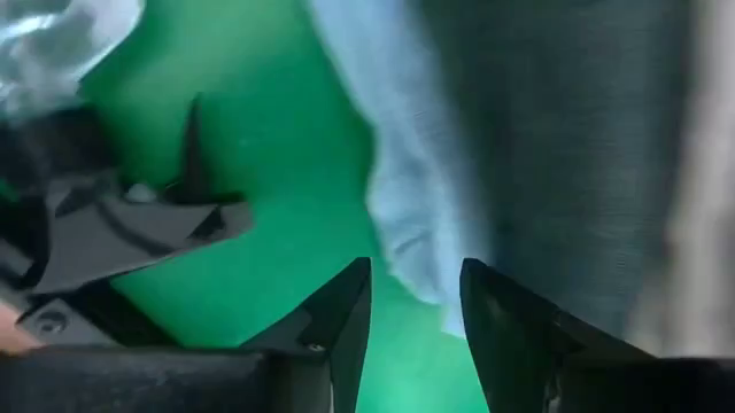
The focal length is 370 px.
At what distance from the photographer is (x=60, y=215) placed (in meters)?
0.125

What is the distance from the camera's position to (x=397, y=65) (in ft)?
0.535

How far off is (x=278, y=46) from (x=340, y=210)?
79mm

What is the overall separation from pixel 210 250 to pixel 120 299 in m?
0.045

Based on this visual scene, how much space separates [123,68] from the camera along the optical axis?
0.143 meters

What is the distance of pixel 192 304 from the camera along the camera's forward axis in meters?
0.183

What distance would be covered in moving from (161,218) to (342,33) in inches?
4.09

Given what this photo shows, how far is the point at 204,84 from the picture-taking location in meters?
0.154

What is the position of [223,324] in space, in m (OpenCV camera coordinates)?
(-0.076, 0.058, 0.190)

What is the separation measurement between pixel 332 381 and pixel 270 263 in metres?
0.133

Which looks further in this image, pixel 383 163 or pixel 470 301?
pixel 383 163

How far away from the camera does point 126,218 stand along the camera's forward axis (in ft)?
0.441

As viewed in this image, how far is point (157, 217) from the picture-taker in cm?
14.0

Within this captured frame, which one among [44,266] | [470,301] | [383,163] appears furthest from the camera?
[383,163]

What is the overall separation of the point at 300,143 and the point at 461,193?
0.273 ft

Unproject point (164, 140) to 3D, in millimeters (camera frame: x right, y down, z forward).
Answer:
(-87, -30, 156)

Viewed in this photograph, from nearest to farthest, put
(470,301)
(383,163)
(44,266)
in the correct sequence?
1. (470,301)
2. (44,266)
3. (383,163)

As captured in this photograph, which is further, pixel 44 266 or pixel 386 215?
pixel 386 215

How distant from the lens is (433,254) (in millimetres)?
199

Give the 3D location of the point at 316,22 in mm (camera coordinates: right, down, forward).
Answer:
(-23, -78, 154)

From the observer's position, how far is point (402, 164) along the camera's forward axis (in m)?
0.182

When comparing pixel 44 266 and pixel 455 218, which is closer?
pixel 44 266

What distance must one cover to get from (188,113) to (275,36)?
0.158 feet
